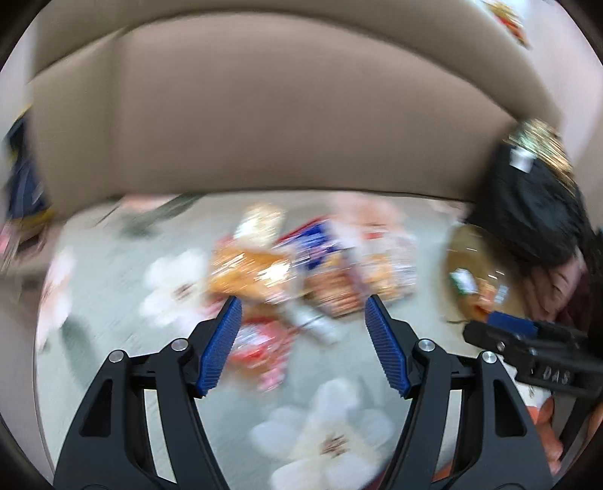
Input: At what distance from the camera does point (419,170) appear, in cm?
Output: Roughly 47 centimetres
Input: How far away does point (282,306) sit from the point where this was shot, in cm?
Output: Roughly 29 centimetres
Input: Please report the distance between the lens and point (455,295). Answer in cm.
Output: Roughly 37 centimetres
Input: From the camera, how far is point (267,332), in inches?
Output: Roughly 10 inches
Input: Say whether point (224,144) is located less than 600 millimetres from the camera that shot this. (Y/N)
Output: Y
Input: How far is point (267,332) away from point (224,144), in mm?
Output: Roughly 297 millimetres
